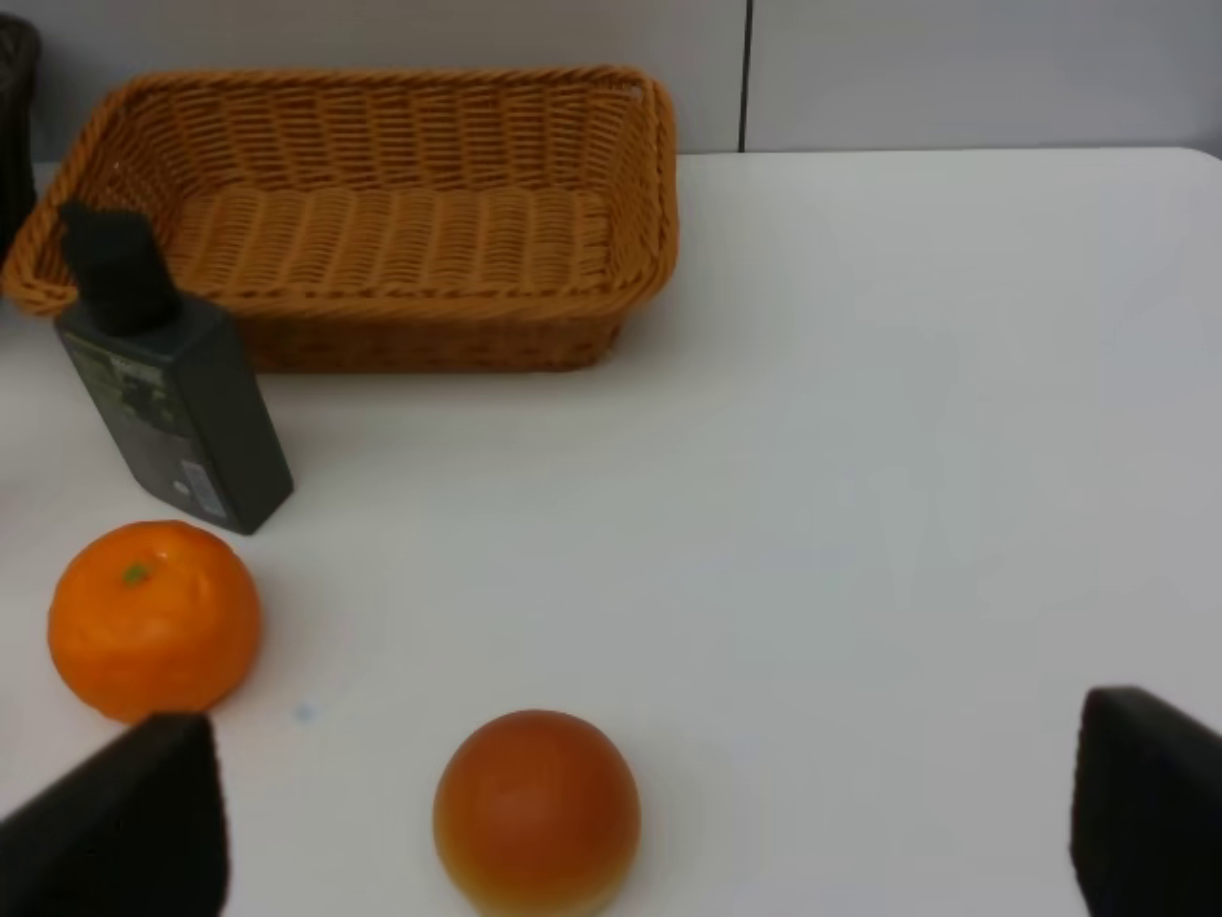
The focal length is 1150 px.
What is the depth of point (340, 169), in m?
0.638
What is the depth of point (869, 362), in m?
0.548
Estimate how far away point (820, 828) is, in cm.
39.2
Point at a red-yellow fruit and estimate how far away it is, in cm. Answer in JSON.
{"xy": [535, 812], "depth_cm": 34.7}
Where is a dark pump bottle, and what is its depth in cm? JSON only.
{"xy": [165, 381], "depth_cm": 42.2}
